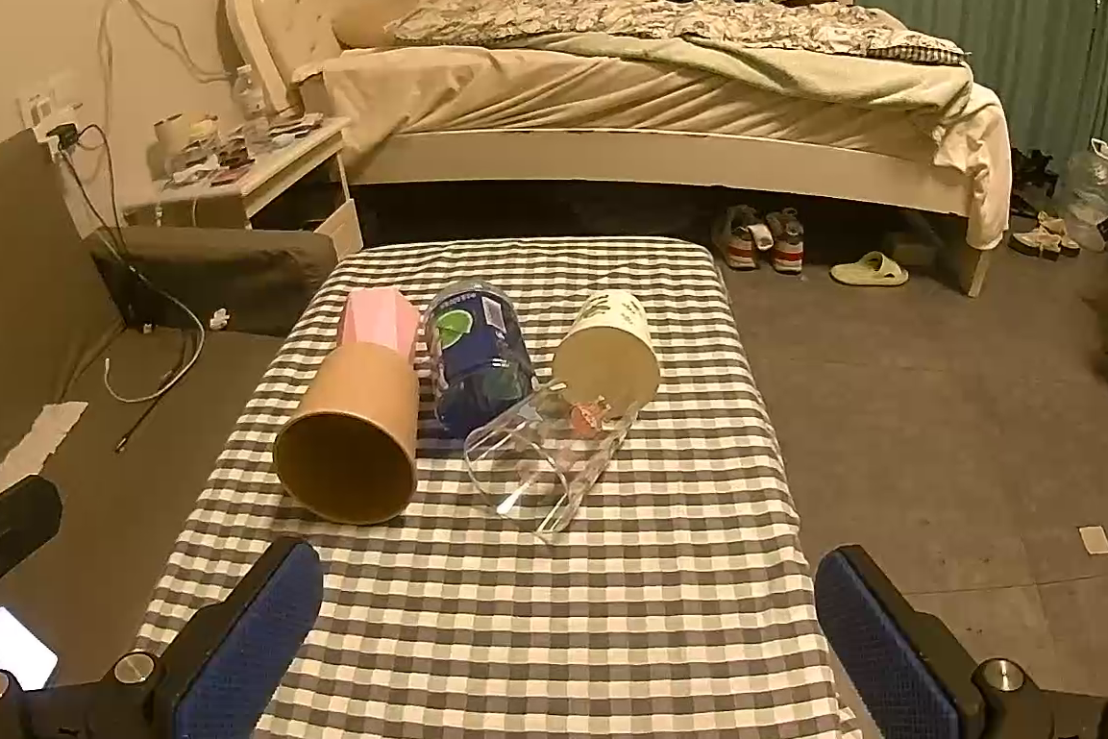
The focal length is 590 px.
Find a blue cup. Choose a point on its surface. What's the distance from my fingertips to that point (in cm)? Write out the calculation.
Where the fingertips would meet: at (575, 536), depth ≈ 12.9 cm
Blue cup: at (477, 354), depth ≈ 37.0 cm
Ahead = object depth − fingertip depth = 37.0 − 12.9 = 24.1 cm
Right of the fingertips ≈ -6.0 cm
Down from the fingertips ≈ -4.9 cm
Distance = √(ahead² + right² + down²) = √(24.1² + (-6.0)² + (-4.9)²) = 25.3 cm
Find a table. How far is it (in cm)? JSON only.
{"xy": [496, 690], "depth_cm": 26.2}
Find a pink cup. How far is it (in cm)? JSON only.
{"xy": [378, 317], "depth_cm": 41.8}
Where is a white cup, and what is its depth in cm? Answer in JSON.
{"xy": [608, 354], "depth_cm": 38.4}
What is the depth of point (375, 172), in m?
1.49
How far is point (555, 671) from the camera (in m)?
0.27
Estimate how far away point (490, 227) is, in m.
1.74
